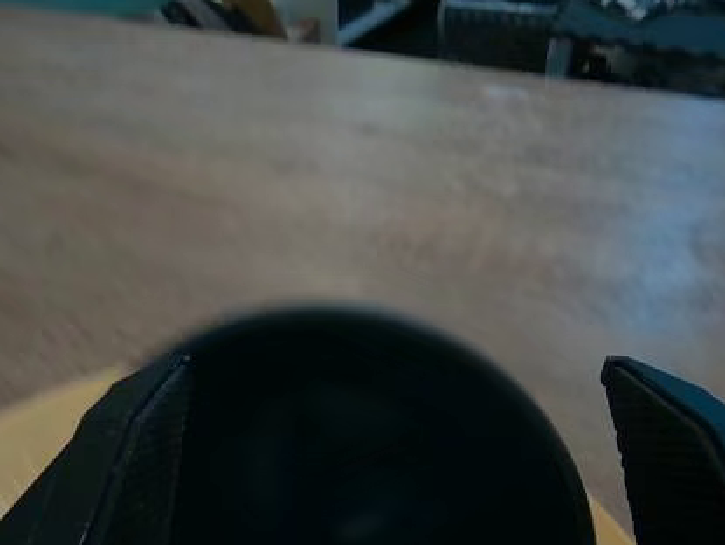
range to the spot at (481, 154) - 339 millimeters
farther object (the spot at (463, 222) | the spot at (680, 292)) - the spot at (463, 222)
depth at the spot at (30, 179) - 329 millimeters
